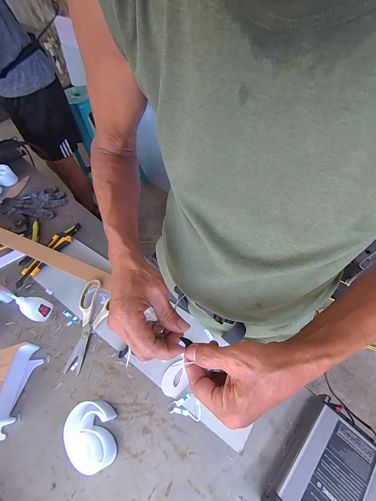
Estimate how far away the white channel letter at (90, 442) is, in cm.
35.4
